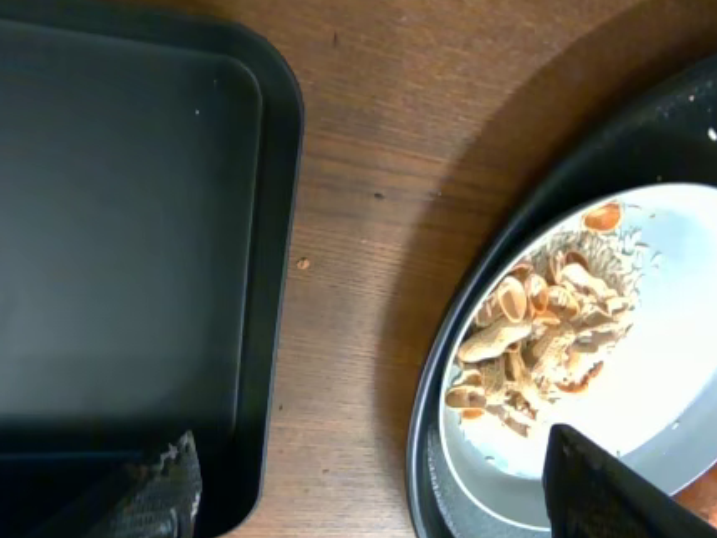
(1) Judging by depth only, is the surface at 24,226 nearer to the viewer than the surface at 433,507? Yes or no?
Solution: Yes
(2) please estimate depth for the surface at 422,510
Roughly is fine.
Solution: Around 26 cm
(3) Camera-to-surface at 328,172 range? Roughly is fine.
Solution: Around 21 cm
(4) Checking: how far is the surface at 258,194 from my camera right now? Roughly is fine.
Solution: Around 21 cm
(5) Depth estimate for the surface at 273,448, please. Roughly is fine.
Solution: Around 25 cm
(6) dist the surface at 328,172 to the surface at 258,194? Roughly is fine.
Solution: Around 3 cm
